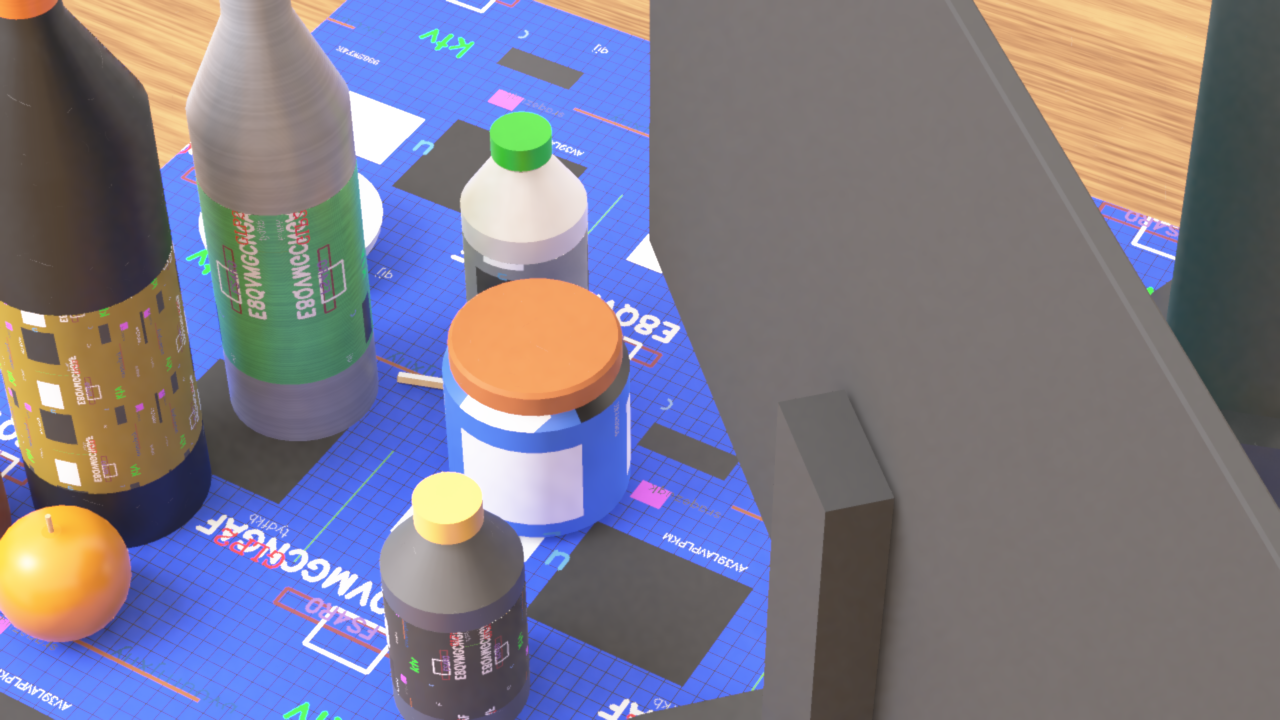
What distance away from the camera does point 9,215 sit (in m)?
1.10

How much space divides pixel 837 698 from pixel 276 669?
336 mm

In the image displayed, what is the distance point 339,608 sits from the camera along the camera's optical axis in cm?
122.4

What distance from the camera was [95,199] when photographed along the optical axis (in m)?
1.10

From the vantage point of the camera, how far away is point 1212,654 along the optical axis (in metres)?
0.64

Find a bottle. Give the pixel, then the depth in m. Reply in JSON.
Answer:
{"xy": [455, 607], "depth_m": 1.106}

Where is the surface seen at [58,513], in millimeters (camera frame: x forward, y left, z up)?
(1190, 267, -71)

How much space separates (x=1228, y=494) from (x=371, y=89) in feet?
3.14

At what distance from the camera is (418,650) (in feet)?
3.70

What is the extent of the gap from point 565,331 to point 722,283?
138mm

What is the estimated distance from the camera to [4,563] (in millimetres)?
1178

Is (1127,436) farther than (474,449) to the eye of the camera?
No

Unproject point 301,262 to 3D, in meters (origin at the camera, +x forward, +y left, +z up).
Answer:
(1.221, 0.160, 0.046)

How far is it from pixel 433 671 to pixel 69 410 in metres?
0.21

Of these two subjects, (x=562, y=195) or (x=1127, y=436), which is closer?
(x=1127, y=436)

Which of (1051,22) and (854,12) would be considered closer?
(854,12)

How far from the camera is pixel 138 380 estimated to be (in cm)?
118.3

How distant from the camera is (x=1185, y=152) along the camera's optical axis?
9.089 feet
